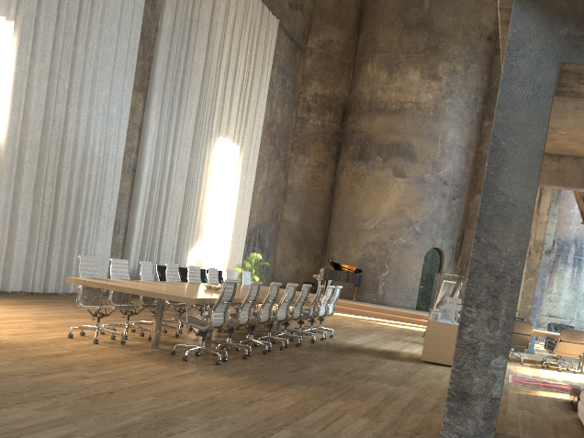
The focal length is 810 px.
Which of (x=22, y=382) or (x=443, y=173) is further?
(x=443, y=173)

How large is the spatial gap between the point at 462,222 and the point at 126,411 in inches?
957

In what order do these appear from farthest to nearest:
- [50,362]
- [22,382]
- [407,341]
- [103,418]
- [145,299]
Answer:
[407,341], [145,299], [50,362], [22,382], [103,418]

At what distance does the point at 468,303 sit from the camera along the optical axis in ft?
22.2

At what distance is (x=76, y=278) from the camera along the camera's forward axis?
946cm

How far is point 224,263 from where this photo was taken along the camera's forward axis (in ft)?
79.1

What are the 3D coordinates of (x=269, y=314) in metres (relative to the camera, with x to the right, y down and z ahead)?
(-0.33, 1.39, 11.63)

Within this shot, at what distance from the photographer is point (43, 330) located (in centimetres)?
1021

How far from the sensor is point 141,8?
1758 cm

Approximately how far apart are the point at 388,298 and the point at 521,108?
71.0 feet

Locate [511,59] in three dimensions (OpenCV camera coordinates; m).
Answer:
(1.81, -1.30, 6.88)

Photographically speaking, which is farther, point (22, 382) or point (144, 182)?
point (144, 182)

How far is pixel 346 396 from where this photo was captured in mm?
8520

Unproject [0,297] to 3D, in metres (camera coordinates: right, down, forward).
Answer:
(-4.96, 1.33, 13.69)

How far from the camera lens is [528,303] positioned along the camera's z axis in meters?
19.8

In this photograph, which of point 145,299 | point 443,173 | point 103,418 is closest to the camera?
point 103,418

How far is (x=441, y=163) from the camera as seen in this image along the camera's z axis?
2846cm

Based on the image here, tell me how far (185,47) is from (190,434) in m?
15.2

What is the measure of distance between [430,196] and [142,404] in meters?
22.8

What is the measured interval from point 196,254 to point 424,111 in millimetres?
10685

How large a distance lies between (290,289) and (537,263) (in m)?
9.71

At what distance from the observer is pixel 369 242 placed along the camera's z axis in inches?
1121

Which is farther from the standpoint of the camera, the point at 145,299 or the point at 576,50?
the point at 145,299
